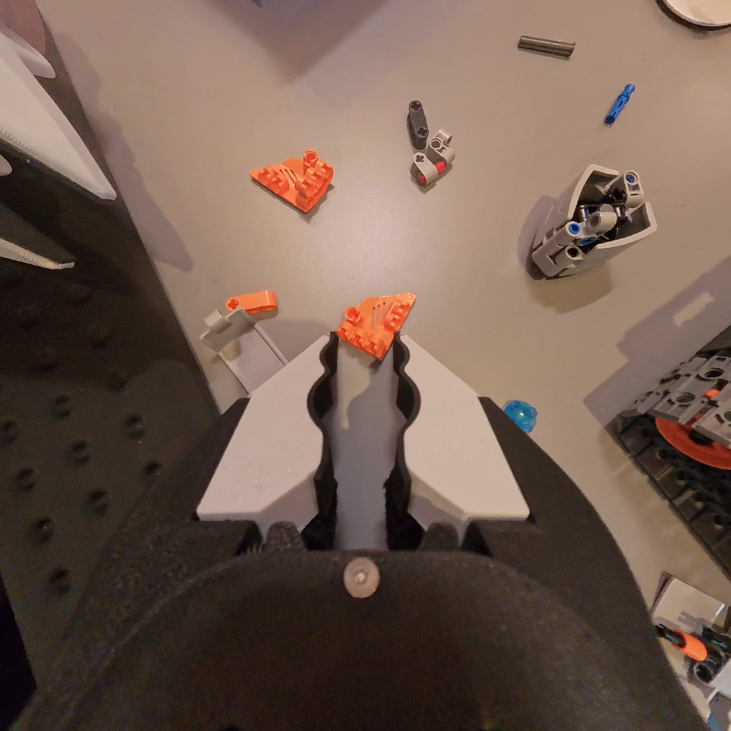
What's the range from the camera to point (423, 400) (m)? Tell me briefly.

From the lens, point (423, 400) is about 0.093 metres away.

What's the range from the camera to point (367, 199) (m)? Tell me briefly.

From the lens, point (367, 199) is about 0.168 metres away.

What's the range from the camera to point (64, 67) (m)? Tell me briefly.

From the lens, point (64, 67) is about 0.176 metres away.

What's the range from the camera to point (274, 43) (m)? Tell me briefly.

From the lens, point (274, 43) is about 0.181 metres away.

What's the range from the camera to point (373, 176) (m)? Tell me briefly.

From the lens, point (373, 176) is about 0.170 metres away.

